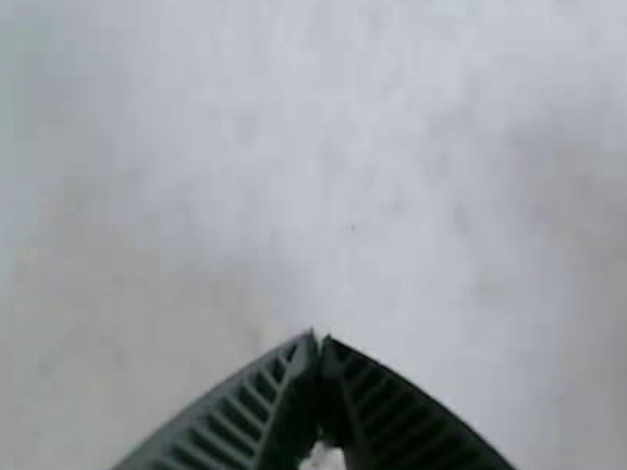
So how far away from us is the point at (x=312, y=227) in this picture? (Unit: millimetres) 170 millimetres.
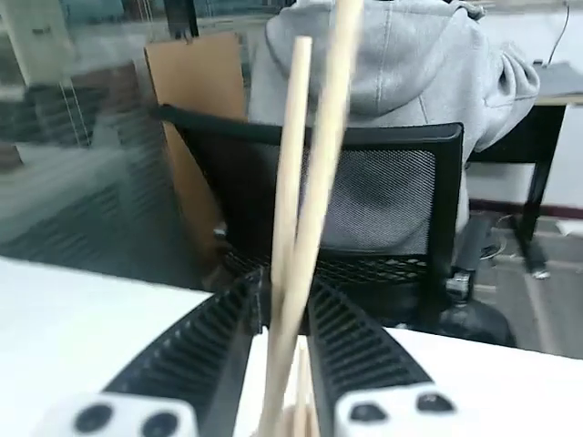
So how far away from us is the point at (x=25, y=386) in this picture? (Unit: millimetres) 392 millimetres.
